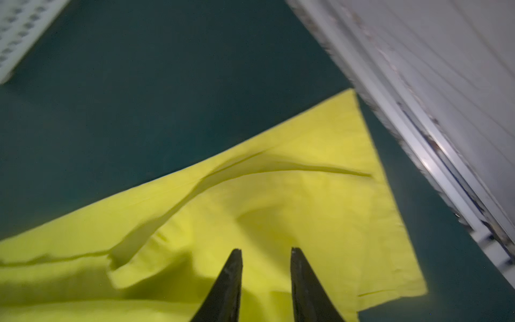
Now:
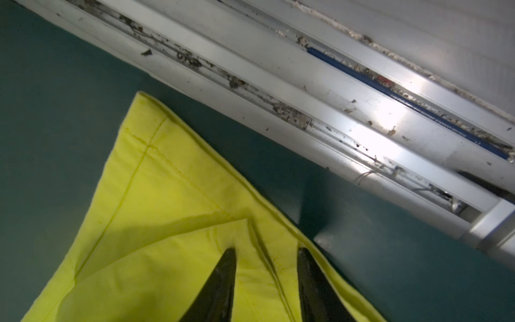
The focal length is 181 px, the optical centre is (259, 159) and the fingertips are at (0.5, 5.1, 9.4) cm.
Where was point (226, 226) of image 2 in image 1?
[357, 177]
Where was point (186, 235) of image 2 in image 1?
[330, 174]
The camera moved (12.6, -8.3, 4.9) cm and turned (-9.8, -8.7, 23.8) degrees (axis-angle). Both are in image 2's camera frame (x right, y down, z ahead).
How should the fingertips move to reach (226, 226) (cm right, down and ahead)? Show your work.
In image 1: (357, 177)
Lens distortion: small
Without the rotation = (357, 177) rotated by (9.8, 8.7, -23.8) degrees = (390, 95)
Parallax in x = 390 - 226 = 164 px
Pixels from centre = 390 - 259 = 131 px
Depth = (focal length * move right - pixels from centre * move ahead) / parallax = (181 * 12.6 - 131 * 4.9) / 164 = (2280.6 - 641.9) / 164 = 1638.7 / 164 = 10.0 cm
Right of the camera: about -1.8 cm
Down from the camera: about 3.5 cm
From the fingertips = (right, down, depth) - fingertips = (-1.8, 3.5, 10.0) - (0.5, 5.1, 9.4) = (-2.3, -1.6, 0.6) cm
Between the fingers? maybe
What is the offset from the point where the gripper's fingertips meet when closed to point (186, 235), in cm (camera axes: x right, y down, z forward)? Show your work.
In image 1: (330, 174)
Lens distortion: small
Without the rotation = (330, 174) rotated by (9.8, 8.7, -23.8) degrees = (358, 105)
Parallax in x = 358 - 186 = 172 px
Pixels from centre = 358 - 259 = 99 px
Depth = (focal length * move right - pixels from centre * move ahead) / parallax = (181 * 12.6 - 99 * 4.9) / 172 = (2280.6 - 485.1) / 172 = 1795.5 / 172 = 10.4 cm
Right of the camera: about -4.2 cm
Down from the camera: about 4.2 cm
From the fingertips = (right, down, depth) - fingertips = (-4.2, 4.2, 10.4) - (0.5, 5.1, 9.4) = (-4.7, -0.9, 1.0) cm
Between the fingers? maybe
